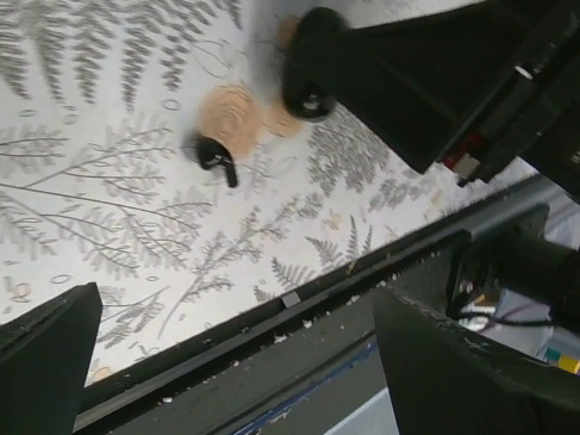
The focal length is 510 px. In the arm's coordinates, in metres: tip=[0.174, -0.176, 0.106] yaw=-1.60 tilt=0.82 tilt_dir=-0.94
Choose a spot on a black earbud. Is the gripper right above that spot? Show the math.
Black earbud: pixel (212, 154)
Spot straight below the gripper: (86, 206)
Error right in the image ≈ 0.057 m
Error up in the image ≈ 0.016 m
Image right, in the arm's axes = (cos(yaw), sin(yaw)) = (cos(-1.60), sin(-1.60)) = (-0.029, -1.000)
Image up, in the arm's axes = (-sin(yaw), cos(yaw)) = (1.000, -0.029)
Move = error right · image right + error up · image up = 0.057 · (-0.029, -1.000) + 0.016 · (1.000, -0.029) = (0.014, -0.057) m
New position = tip + move = (0.174, -0.176) + (0.014, -0.057) = (0.188, -0.233) m
Length of the move = √(0.014² + (-0.057)²) = 0.059 m
Lined up (within 0.02 m)? 0.059 ≥ 0.02, so no
